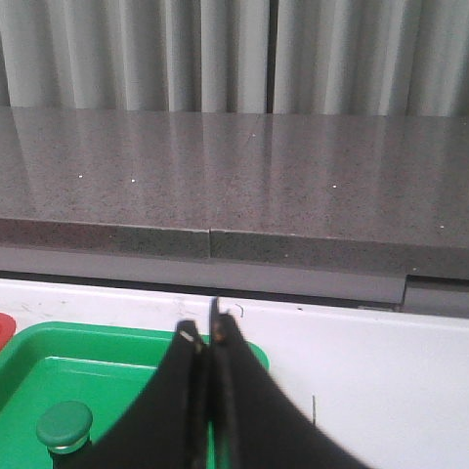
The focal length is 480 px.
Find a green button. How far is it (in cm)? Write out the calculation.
Position in the image: (63, 427)
Endpoints: (49, 409), (83, 443)
Size in pixels = √((83 − 49)² + (443 − 409)²) = 48 px
Real size ≈ 3.5 cm
Distance = focal length × real size / size in pixels = 480 × 3.5 / 48 = 35.0 cm
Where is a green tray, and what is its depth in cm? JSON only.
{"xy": [55, 362], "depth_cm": 50.4}
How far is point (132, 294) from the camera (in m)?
0.620
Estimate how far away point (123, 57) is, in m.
1.031
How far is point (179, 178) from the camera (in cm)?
73.7
